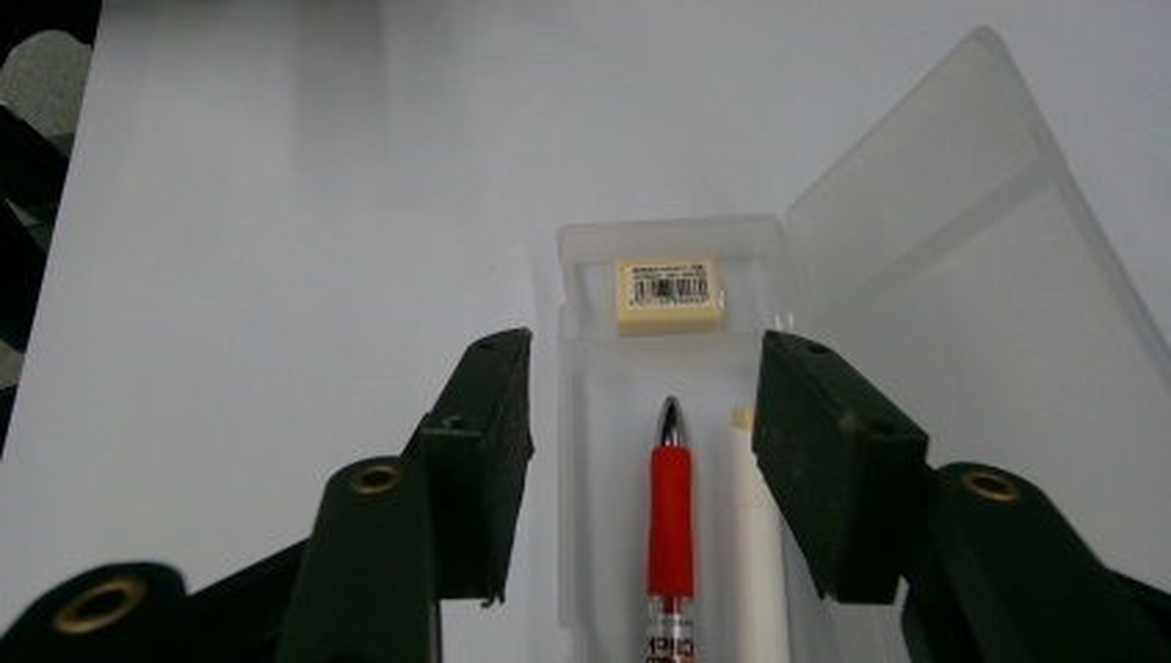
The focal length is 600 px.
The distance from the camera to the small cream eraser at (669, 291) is 186 millimeters.
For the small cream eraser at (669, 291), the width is 32 millimeters.
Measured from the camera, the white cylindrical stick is 149 millimeters away.
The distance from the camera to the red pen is 153 millimeters.
